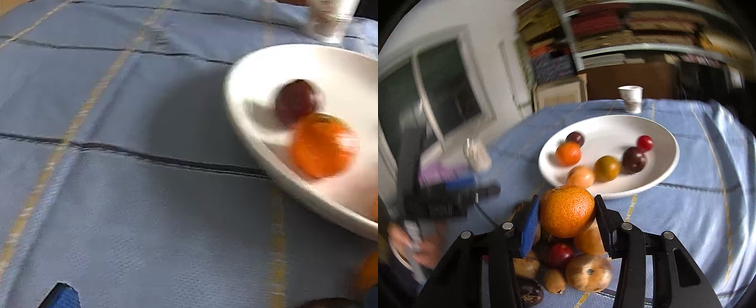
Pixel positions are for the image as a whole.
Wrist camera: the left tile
- Depth of the paper cup located at (332, 8) from the viewer? Say it as you would aloud.
- seventeen inches
- depth of the surface at (269, 140)
Say it as you would aloud.
- ten inches
- Using depth, how far is the paper cup located at (332, 8) from the white plate located at (255, 83)? Say it as you would aloud.
- nine inches
- Let me know the depth of the surface at (125, 56). Say it as you would aloud.
- fifteen inches
- checking depth order, the surface at (122, 296) or the white plate located at (255, 83) nearer the camera?
- the surface at (122, 296)
